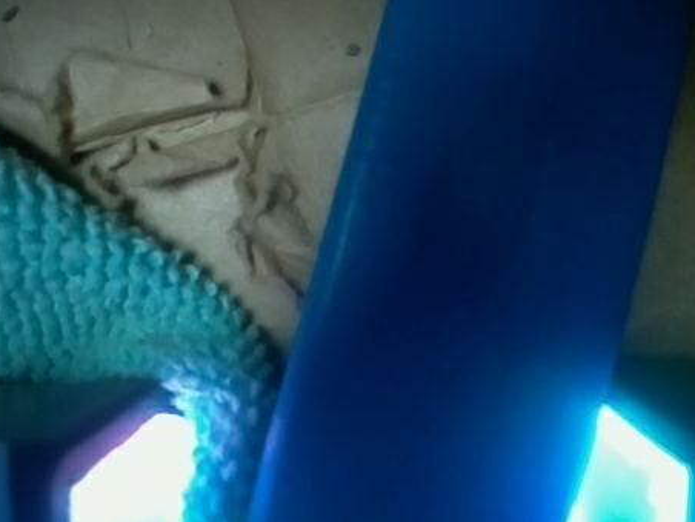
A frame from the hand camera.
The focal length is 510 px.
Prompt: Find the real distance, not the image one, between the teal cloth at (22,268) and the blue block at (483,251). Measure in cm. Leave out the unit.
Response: 6

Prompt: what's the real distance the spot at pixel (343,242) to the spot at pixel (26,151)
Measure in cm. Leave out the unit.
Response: 4

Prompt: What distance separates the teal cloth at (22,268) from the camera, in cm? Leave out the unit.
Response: 6

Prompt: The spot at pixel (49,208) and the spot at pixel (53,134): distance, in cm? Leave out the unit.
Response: 1

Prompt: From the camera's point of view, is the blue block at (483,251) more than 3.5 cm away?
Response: Yes

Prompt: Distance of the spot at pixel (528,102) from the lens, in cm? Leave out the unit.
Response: 6

